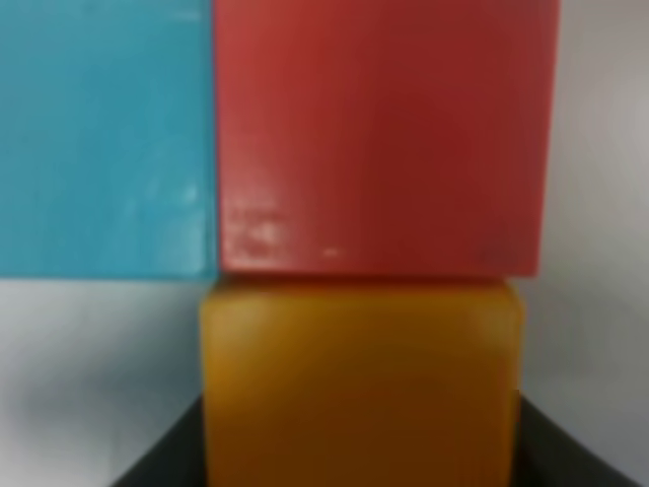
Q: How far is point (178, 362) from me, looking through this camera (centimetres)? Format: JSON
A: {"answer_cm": 12.4}
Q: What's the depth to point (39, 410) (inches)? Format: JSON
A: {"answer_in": 5.0}
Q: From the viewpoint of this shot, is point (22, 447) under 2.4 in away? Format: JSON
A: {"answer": false}
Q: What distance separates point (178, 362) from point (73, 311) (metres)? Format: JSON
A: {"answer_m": 0.023}
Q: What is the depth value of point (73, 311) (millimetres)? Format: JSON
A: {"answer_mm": 123}
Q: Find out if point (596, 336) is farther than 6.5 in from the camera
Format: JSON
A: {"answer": false}
